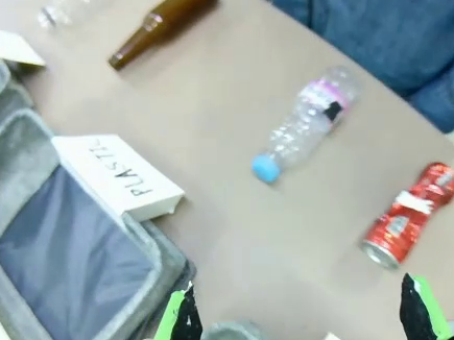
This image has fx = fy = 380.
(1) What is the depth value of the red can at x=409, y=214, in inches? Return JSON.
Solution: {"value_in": 15.8}
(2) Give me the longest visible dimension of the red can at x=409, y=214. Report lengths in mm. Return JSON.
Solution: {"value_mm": 138}
